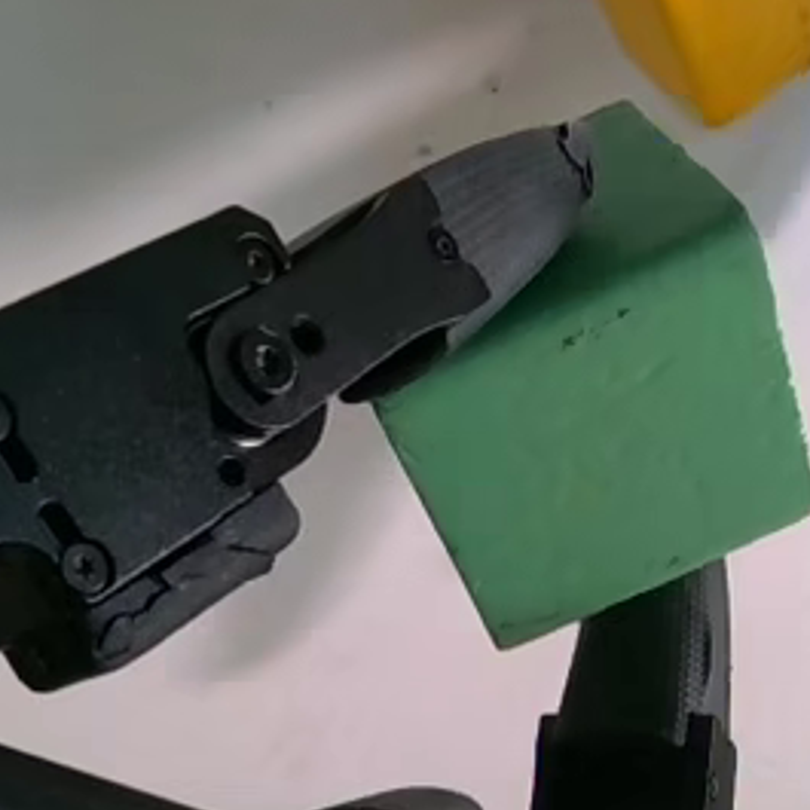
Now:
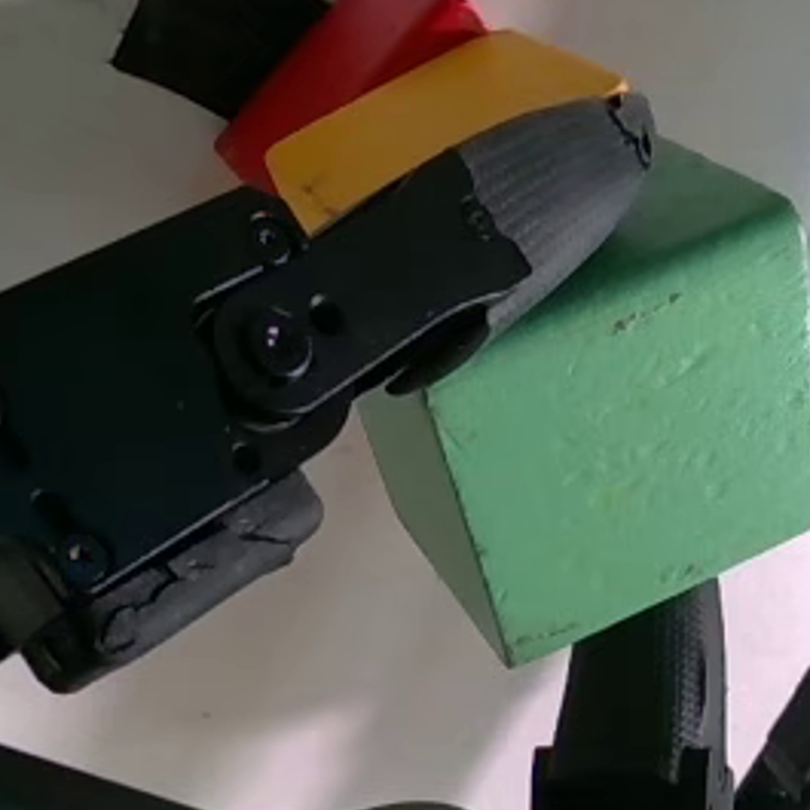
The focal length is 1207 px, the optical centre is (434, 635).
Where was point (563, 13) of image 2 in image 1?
out of view
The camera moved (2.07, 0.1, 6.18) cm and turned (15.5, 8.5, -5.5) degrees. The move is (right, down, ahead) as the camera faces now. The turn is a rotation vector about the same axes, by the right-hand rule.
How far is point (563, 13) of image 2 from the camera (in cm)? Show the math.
Match in image 1: out of view, so can't triangulate
Depth ≈ 26.0 cm
